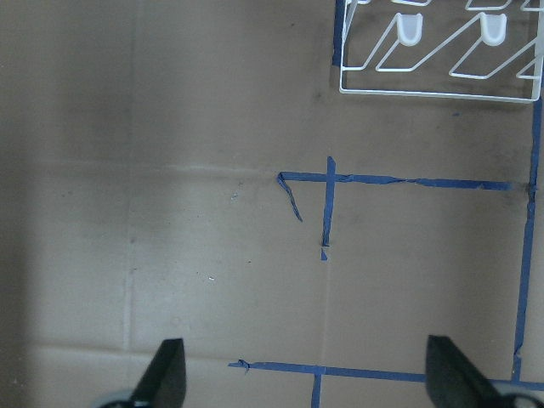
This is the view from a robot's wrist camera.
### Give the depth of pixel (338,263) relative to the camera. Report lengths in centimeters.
About 48.8 cm.

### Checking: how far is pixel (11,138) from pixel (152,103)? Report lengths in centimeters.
About 19.3 cm.

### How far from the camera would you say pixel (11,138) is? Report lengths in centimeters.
About 50.9 cm.

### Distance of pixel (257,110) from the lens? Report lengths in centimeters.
About 48.6 cm.

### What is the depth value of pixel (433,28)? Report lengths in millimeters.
About 467 mm.

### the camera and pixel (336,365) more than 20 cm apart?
Yes.

